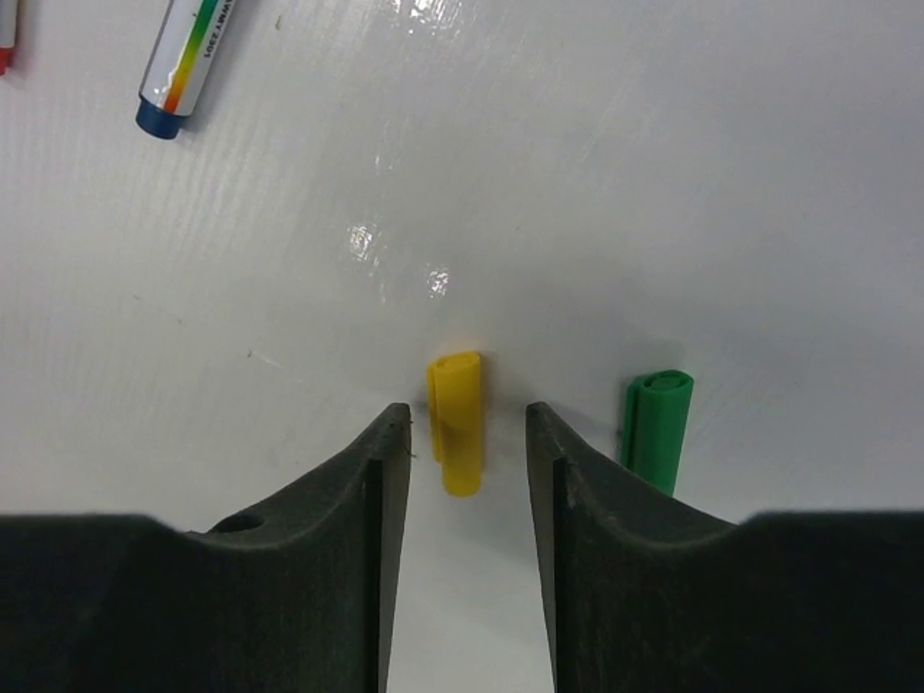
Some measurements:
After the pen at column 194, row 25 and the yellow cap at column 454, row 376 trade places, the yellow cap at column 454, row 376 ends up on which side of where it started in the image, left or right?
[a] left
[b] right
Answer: [a]
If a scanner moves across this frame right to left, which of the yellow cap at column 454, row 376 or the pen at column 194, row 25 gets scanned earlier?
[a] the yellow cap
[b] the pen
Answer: [a]
